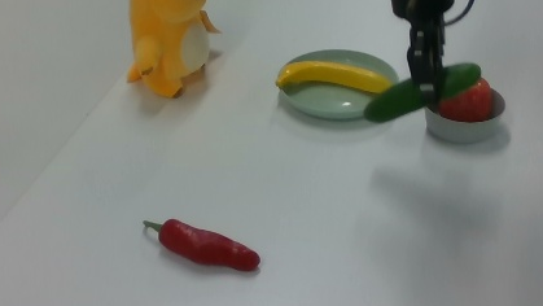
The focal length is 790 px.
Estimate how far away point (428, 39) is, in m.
0.969
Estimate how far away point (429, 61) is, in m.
0.961
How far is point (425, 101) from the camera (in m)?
1.031
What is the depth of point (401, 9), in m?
0.968
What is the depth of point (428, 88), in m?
1.018
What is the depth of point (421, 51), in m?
0.956
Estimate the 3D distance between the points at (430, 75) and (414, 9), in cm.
8.6
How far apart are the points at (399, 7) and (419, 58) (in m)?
0.068
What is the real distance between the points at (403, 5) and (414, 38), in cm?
4.3
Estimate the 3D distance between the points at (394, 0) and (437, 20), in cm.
7.2
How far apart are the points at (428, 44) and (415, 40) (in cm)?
1.8
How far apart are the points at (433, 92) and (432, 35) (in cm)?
7.9
